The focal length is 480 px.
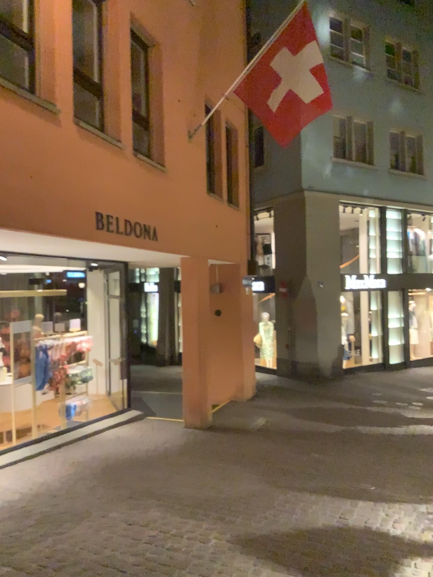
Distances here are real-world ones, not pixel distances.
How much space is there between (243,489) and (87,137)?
11.9 feet

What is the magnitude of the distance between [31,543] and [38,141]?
3008 mm

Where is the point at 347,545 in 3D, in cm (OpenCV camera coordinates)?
(95, 191, 350)

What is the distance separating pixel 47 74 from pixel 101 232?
144cm

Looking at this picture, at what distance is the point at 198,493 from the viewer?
434 cm

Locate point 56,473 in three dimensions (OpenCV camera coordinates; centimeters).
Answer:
(-157, 189, 478)

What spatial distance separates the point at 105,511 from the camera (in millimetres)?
3912

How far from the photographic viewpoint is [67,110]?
432cm

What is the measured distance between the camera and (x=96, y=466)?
498cm

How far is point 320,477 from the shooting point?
188 inches

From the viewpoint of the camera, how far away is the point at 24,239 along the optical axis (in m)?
4.03

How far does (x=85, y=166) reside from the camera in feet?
14.9

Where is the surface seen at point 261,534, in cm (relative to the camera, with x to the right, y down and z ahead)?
(35, 190, 364)

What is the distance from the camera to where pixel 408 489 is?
4.54m

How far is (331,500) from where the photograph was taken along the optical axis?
4.28 metres
